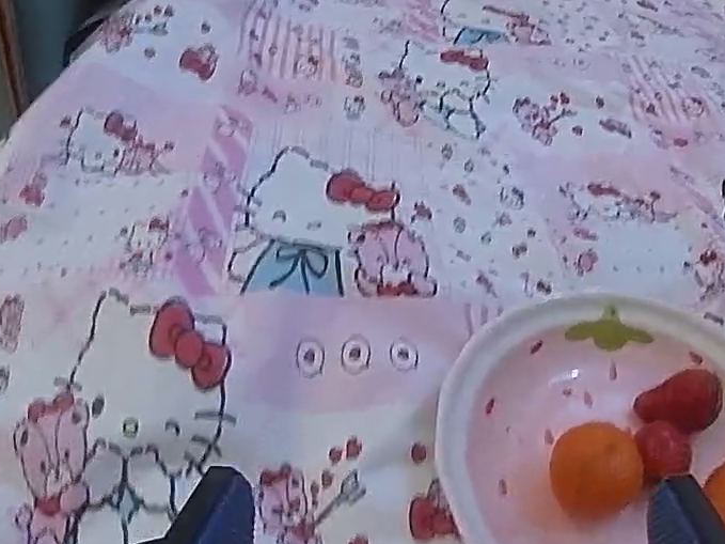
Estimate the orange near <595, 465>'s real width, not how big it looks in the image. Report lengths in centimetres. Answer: 4.1 cm
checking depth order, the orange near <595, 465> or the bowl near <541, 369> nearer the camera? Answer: the orange
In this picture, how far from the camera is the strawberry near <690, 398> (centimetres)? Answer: 31.3 cm
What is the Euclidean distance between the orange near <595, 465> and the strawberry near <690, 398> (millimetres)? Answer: 75 mm
